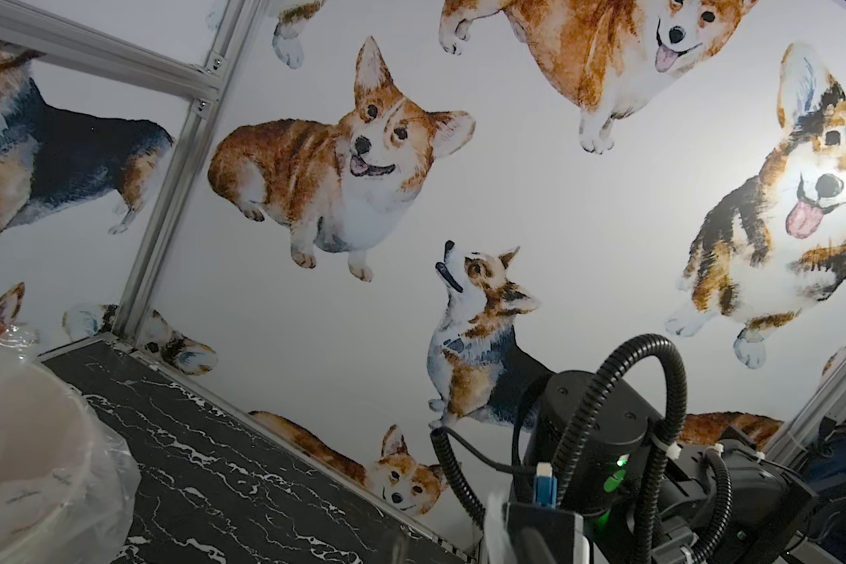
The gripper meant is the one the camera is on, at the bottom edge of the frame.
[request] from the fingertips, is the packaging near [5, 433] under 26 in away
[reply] Yes
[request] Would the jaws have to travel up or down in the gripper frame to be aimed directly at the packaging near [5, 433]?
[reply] Down
